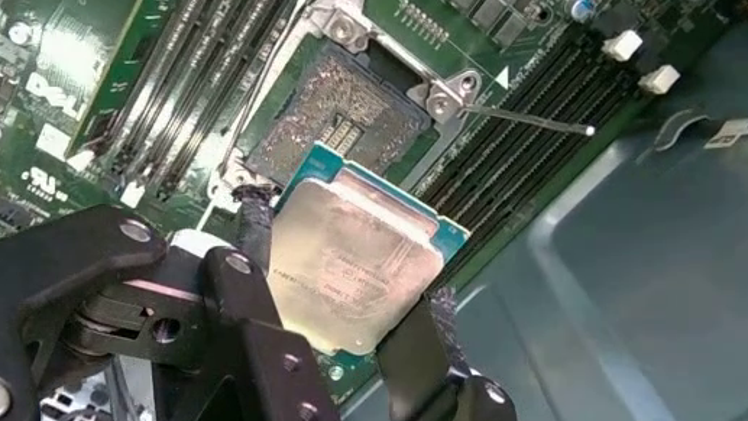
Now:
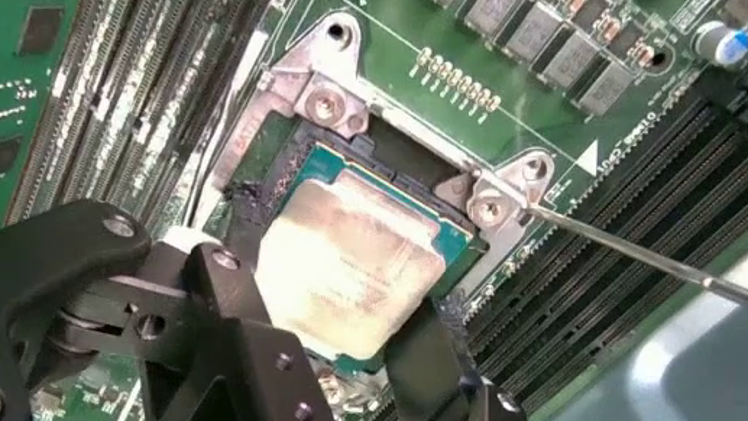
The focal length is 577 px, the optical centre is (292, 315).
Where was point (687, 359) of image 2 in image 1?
[565, 219]
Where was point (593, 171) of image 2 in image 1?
[506, 86]
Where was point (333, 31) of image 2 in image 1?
out of view
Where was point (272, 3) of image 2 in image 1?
out of view
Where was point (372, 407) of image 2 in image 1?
hidden
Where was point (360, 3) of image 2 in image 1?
out of view
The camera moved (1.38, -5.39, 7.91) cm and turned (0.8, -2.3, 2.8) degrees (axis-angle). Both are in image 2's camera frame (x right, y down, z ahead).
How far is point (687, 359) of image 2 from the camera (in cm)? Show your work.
In image 1: (565, 219)
Lens distortion: small
Without the rotation = (565, 219) rotated by (-0.8, 2.3, -2.8) degrees = (588, 211)
Shift in y = 211 − 359 = -148 px
Pixels from centre = 211 − 315 = -104 px
Depth = (focal length × move down − pixels from centre × move ahead) ÷ shift = (577 × (-5.39) − (-104) × 7.91) ÷ (-148) = (-3110.03 − (-822.64)) ÷ (-148) = -2287.39 ÷ (-148) = 15.5 cm
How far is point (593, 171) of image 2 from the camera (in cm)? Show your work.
In image 1: (506, 86)
Lens distortion: small
Without the rotation = (506, 86) rotated by (-0.8, 2.3, -2.8) degrees = (520, 81)
Shift in y = 81 − 171 = -90 px
Pixels from centre = 81 − 315 = -234 px
Depth = (focal length × move down − pixels from centre × move ahead) ÷ shift = (577 × (-5.39) − (-234) × 7.91) ÷ (-90) = (-3110.03 − (-1850.94)) ÷ (-90) = -1259.09 ÷ (-90) = 14.0 cm
